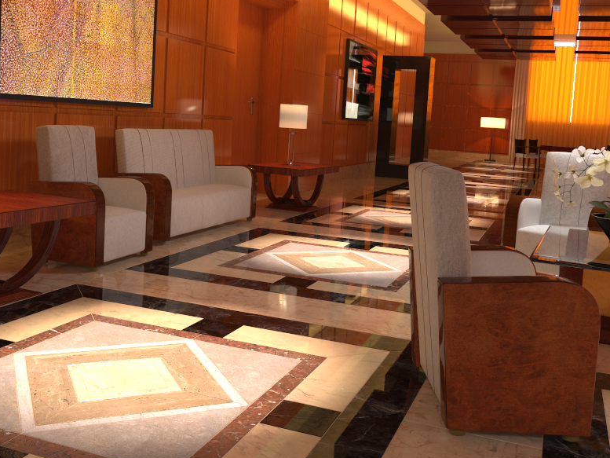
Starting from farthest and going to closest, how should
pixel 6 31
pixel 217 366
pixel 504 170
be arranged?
pixel 504 170 → pixel 6 31 → pixel 217 366

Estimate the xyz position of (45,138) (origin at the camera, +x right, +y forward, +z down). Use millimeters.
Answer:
(-1807, 4797, -629)

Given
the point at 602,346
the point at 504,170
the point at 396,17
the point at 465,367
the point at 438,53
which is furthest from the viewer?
the point at 438,53

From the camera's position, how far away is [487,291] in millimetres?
2472

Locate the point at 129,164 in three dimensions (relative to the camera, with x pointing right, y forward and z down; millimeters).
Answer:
(-1498, 5909, -551)

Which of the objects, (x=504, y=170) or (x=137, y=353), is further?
(x=504, y=170)

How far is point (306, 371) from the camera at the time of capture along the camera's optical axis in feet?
10.3

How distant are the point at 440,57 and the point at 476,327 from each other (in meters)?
23.8

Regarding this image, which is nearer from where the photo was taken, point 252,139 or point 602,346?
point 602,346

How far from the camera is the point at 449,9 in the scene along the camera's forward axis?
41.4 ft

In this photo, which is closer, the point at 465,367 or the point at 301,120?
the point at 465,367

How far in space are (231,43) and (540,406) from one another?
6.46 metres

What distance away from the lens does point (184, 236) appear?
6.27m

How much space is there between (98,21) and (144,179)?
4.95ft

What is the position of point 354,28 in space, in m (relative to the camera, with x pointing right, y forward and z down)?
(0.92, 12.65, -3.70)

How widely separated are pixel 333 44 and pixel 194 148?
5460 millimetres

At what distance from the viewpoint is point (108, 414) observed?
2.59 metres

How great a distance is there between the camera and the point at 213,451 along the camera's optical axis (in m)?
2.37

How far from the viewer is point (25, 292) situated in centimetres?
399

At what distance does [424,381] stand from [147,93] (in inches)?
173

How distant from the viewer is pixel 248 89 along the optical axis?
9541 millimetres

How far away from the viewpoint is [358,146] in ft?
44.9

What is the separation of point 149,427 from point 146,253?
115 inches
